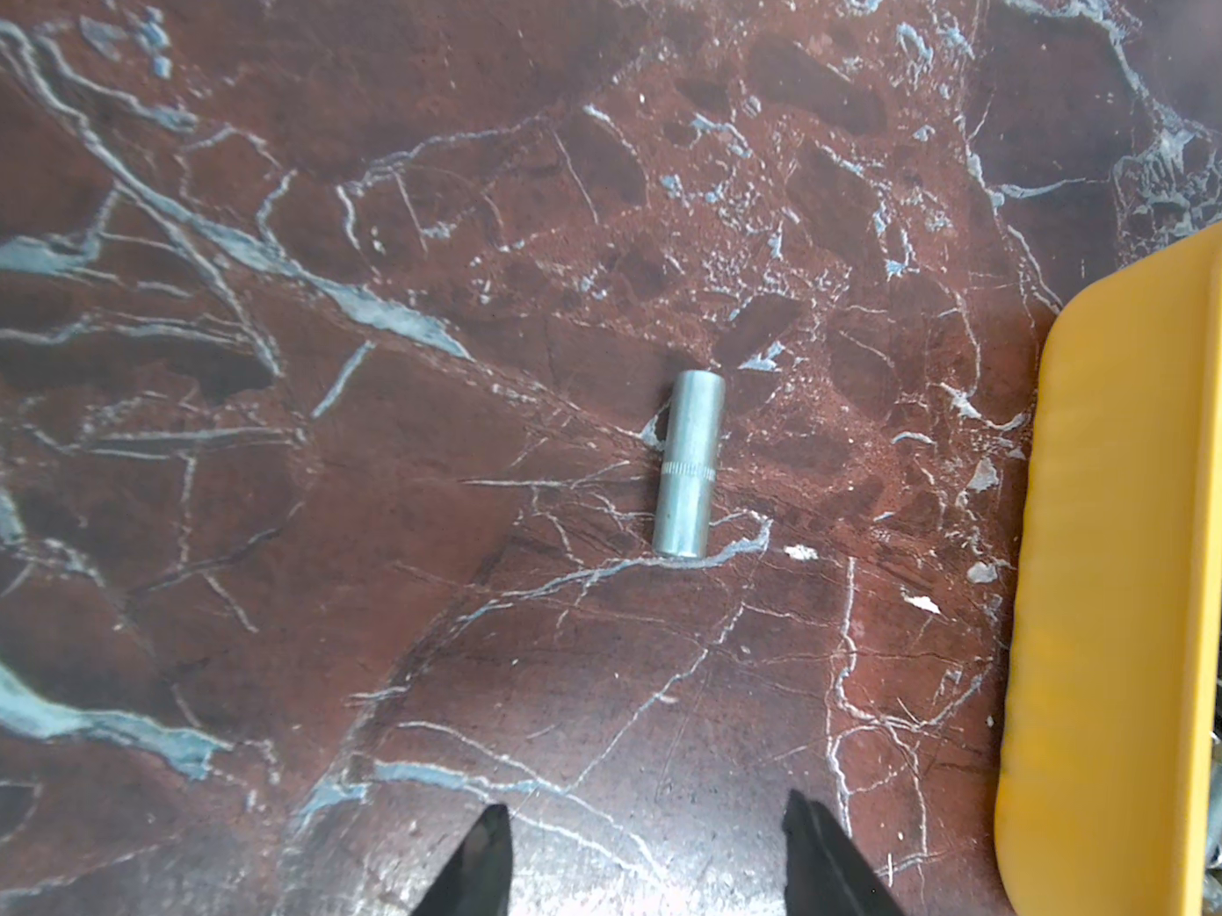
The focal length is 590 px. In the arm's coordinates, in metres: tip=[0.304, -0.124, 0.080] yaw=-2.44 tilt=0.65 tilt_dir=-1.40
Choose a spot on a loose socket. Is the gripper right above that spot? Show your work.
Loose socket: at (687, 465)
Spot straight below the gripper: (562, 717)
Error right in the picture: about 0.031 m
Error up in the picture: about 0.063 m
Picture right, in the arm's axes = (cos(yaw), sin(yaw)) = (cos(-2.44), sin(-2.44)) = (-0.764, -0.645)
Picture up, in the arm's axes = (-sin(yaw), cos(yaw)) = (0.645, -0.764)
Move = error right * picture right + error up * picture up = 0.031 * (-0.764, -0.645) + 0.063 * (0.645, -0.764) = (0.017, -0.068) m
Goal = tip + move = (0.304, -0.124) + (0.017, -0.068) = (0.321, -0.192) m
Length of the move = sqrt(0.017^2 + (-0.068)^2) = 0.070 m
Lined up (within 0.02 m)? 0.070 >= 0.02, so no
